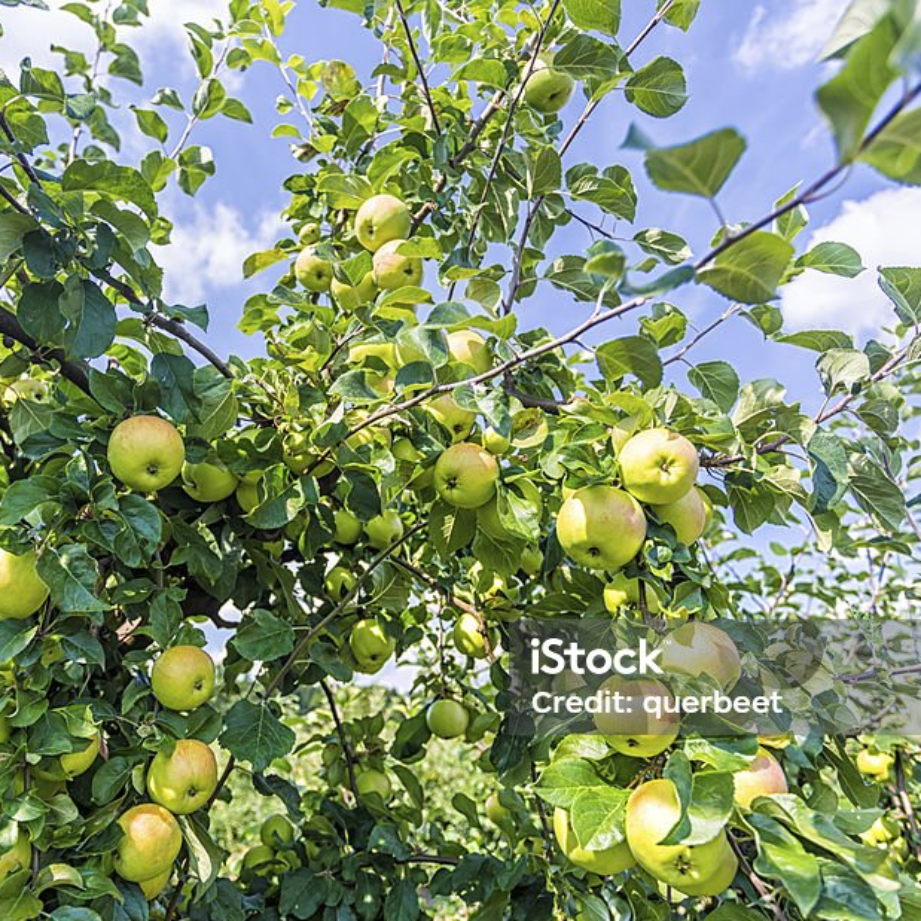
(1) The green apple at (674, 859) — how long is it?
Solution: About 76 mm.
